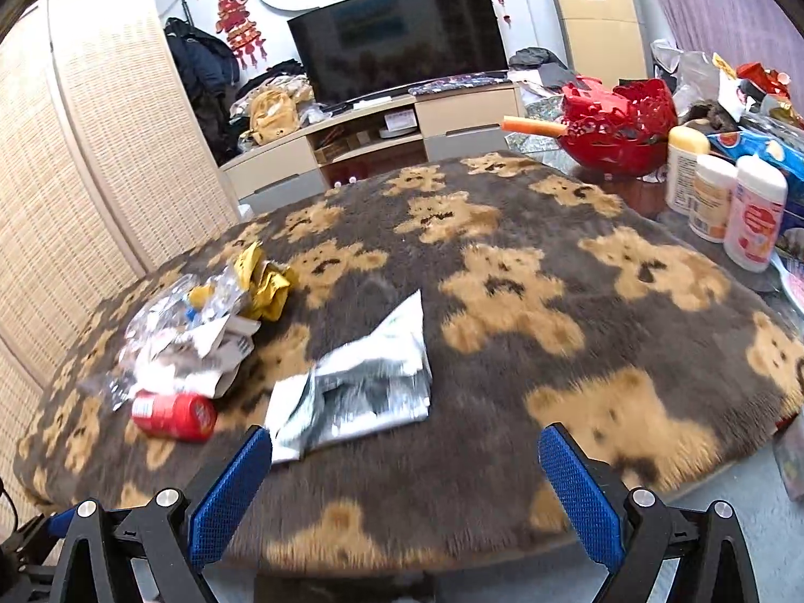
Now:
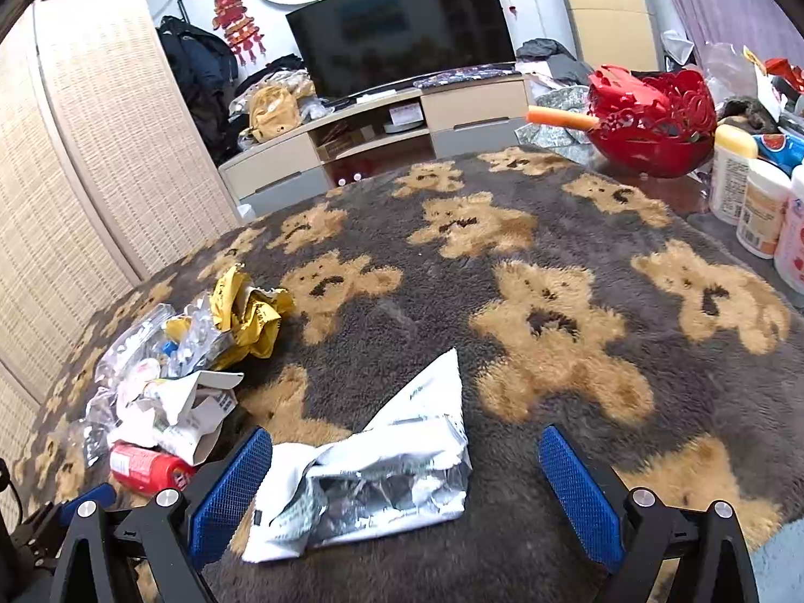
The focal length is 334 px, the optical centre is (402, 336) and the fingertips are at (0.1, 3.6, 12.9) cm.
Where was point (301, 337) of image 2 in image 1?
[305, 304]
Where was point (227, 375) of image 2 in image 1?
[248, 323]
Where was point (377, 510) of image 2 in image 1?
[361, 414]
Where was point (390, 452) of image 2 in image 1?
[371, 357]
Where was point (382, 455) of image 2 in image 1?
[366, 359]
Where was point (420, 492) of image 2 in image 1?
[394, 399]
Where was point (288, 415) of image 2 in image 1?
[294, 360]
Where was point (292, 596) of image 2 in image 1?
[290, 494]
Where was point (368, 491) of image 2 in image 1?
[355, 397]
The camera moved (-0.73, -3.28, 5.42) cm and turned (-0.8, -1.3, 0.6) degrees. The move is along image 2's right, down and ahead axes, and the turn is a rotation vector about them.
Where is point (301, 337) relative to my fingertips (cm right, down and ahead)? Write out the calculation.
Match in image 1: (305, 304)
Lens distortion: small
Corrected for the turn = (305, 304) rotated by (0.8, 1.3, -0.6) degrees = (313, 300)
Parallax in y = 300 − 337 = -37 px
Pixels from centre = 300 − 336 = -36 px
Depth = (focal length × move down − pixels from centre × move ahead) ÷ parallax = (334 × (-3.28) − (-36) × 5.42) ÷ (-37) = (-1095.52 − (-195.12)) ÷ (-37) = -900.4 ÷ (-37) = 24.3 cm
Right of the camera ≈ -7.6 cm
Down from the camera ≈ 0.1 cm
From the fingertips = (right, down, depth) − fingertips = (-7.6, 0.1, 24.3) − (0.1, 3.6, 12.9) = (-7.7, -3.5, 11.4) cm
Between the fingers? no
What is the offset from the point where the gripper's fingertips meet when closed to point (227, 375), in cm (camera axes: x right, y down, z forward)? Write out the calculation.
Match in image 1: (248, 323)
Lens distortion: too large to triangulate
Estimated depth ≈ 16.4 cm
Right of the camera ≈ -9.6 cm
Down from the camera ≈ 2.1 cm
From the fingertips = (right, down, depth) − fingertips = (-9.6, 2.1, 16.4) − (0.1, 3.6, 12.9) = (-9.7, -1.5, 3.5) cm
Between the fingers? no
